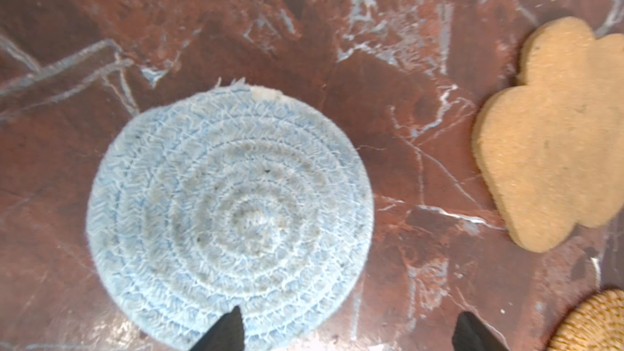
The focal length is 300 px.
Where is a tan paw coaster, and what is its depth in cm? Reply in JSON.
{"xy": [562, 130], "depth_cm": 16.6}
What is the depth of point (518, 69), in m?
0.162
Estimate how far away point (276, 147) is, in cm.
12.3
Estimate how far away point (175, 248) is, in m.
0.116
